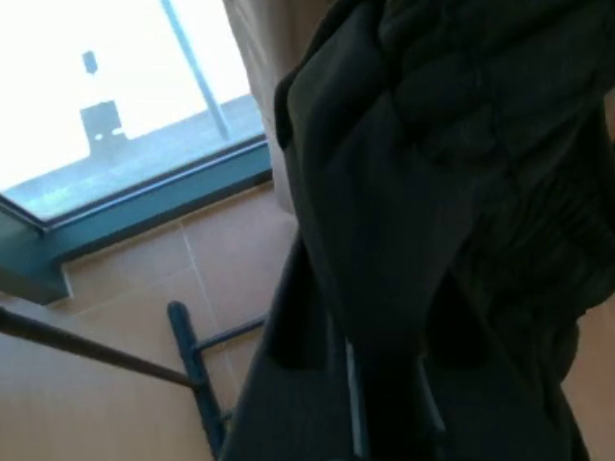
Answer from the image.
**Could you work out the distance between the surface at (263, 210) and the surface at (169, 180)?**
0.8 feet

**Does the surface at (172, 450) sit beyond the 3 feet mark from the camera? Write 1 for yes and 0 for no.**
1

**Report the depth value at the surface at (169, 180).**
4.3 feet

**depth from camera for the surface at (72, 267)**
4.4 feet

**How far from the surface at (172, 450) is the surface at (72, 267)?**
1.7 feet

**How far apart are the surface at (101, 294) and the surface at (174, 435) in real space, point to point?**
1.3 feet

